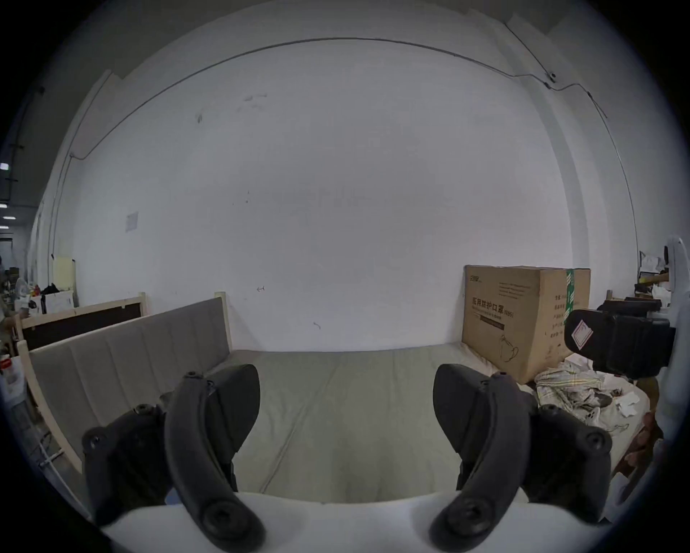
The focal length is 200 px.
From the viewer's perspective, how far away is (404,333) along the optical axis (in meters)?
1.154

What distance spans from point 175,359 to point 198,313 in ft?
0.911

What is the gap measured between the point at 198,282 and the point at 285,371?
83.9 cm

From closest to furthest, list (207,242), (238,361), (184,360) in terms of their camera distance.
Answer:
(184,360) < (238,361) < (207,242)

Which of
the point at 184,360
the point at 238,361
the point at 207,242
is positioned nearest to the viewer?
the point at 184,360

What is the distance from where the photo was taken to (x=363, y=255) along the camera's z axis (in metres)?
1.131

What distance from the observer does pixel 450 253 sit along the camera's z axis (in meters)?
1.127

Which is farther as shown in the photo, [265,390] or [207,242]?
[207,242]

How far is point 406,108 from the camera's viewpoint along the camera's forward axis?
106.5 centimetres

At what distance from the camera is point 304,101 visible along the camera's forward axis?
107.4cm

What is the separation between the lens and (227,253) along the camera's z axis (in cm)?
113.3

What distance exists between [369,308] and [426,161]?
3.210 ft

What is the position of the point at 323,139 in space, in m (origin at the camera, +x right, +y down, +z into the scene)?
(-0.136, -0.851, 1.092)

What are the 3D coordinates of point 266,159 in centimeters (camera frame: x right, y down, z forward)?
(-49.3, -74.0, 110.1)

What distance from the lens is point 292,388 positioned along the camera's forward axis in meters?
0.759

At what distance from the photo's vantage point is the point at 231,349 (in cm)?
111.9

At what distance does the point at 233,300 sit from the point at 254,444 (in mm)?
907

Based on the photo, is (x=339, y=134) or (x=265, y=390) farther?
(x=339, y=134)

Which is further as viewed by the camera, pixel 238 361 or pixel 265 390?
pixel 238 361

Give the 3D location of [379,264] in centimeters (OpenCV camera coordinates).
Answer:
(19.4, -6.8, 113.3)

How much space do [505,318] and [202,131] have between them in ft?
7.610

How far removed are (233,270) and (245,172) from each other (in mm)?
627

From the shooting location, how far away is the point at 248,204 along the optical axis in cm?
111.7
